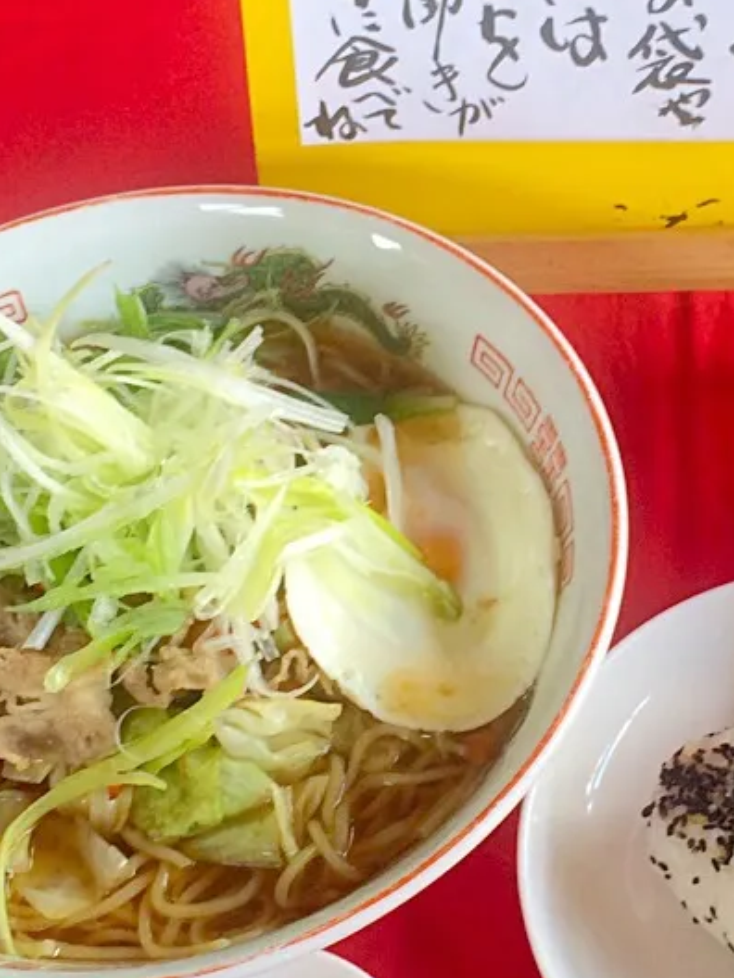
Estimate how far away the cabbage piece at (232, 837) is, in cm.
51.8
